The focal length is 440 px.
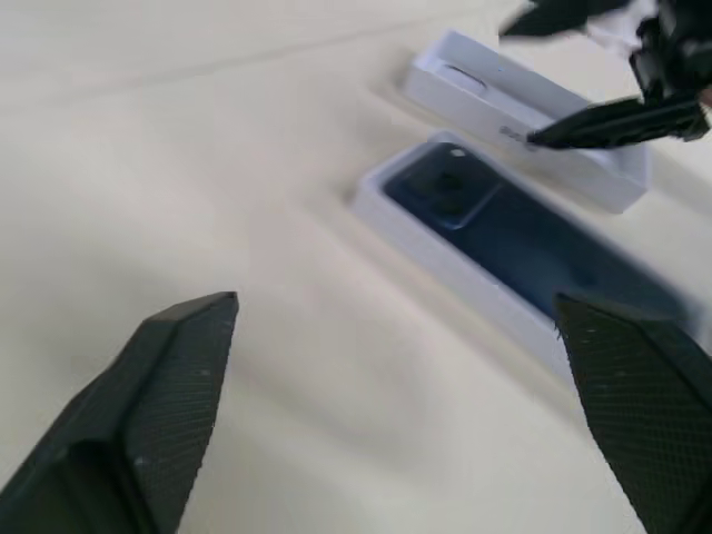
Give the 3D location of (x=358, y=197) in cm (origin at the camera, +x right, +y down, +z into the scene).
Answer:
(0.2, -3.4, 20.6)

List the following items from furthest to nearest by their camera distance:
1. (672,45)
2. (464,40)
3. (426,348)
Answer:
(464,40) > (672,45) > (426,348)

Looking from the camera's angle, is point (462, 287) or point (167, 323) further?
point (462, 287)

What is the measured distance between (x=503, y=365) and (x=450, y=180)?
0.306ft

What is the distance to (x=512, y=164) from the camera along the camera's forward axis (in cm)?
28.6

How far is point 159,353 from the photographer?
6.6 cm

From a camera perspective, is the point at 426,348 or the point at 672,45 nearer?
the point at 426,348

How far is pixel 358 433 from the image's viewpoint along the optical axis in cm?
14.0

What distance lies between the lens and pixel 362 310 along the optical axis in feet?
0.582

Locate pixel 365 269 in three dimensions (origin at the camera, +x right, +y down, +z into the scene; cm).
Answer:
(0.4, 0.0, 19.2)

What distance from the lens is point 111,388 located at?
0.060 meters

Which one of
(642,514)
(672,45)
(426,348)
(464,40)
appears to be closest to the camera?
(642,514)

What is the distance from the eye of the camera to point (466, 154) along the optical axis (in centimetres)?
23.8

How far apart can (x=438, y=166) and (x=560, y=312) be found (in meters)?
0.140

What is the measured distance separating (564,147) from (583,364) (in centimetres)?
21.4

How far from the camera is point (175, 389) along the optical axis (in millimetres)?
67

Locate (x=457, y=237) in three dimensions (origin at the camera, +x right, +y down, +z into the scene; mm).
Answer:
(45, -14, 195)

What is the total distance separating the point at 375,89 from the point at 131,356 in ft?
0.876

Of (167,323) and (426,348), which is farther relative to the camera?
(426,348)

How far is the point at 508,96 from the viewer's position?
13.40 inches

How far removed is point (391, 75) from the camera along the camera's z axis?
1.022 ft

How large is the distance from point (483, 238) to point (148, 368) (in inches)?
6.50

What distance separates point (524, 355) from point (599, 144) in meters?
0.148
